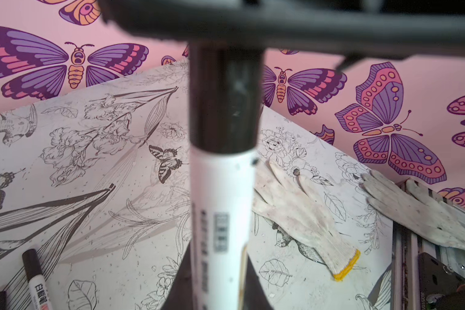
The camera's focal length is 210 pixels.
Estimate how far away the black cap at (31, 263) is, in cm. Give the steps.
Physical size ≈ 3.1 cm
Edges: (28, 249), (34, 276)
Apparent size = √((34 - 28)² + (276 - 249)²) = 28 px
Distance = focal length · physical size / apparent size = 210 · 3.1 / 28 = 23.2 cm
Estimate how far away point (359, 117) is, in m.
0.53
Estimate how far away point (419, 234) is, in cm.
39.6
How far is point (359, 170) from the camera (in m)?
0.50
